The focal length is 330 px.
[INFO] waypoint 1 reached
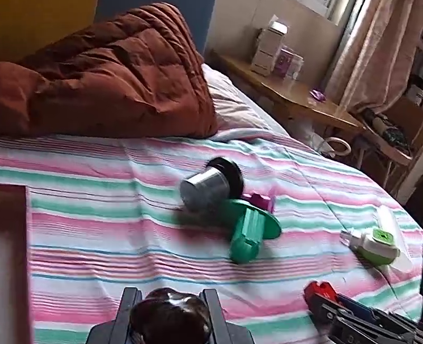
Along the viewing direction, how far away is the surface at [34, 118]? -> Approx. 34.6 cm
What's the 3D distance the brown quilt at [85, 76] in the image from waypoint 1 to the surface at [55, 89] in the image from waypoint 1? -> Approx. 4.9 cm
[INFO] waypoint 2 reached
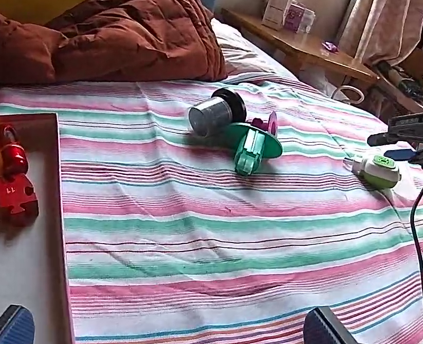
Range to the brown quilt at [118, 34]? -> Approx. 45.0 cm
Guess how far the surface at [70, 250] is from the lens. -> Approx. 21.9 cm
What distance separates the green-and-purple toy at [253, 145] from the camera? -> Approx. 36.9 cm
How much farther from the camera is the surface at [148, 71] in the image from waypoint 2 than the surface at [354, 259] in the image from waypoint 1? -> 6.8 cm
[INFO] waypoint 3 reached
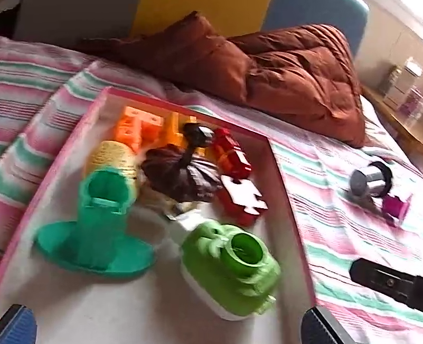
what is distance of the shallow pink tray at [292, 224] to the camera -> Approx. 26.4 cm
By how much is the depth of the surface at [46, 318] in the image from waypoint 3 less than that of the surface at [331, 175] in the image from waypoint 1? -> 49.9 cm
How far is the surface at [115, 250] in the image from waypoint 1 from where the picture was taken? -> Approx. 26.7 cm
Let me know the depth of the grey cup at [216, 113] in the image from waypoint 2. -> Approx. 39.6 cm
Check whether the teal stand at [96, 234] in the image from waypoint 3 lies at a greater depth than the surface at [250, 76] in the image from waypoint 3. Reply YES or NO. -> NO
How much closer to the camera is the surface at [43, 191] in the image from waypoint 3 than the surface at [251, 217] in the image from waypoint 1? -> 15.1 cm
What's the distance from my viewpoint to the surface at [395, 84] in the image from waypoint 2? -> Approx. 157.6 cm
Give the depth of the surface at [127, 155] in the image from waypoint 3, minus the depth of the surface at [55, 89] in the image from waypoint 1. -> -11.7 cm
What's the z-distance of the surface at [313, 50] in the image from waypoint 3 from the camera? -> Approx. 67.1 cm
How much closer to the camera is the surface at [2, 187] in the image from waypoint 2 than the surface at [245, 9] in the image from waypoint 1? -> 111.9 cm
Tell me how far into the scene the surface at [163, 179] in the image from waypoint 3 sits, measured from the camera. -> Approx. 23.6 cm
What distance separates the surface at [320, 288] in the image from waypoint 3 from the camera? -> Approx. 26.2 cm
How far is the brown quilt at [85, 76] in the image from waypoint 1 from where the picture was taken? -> Approx. 40.0 cm
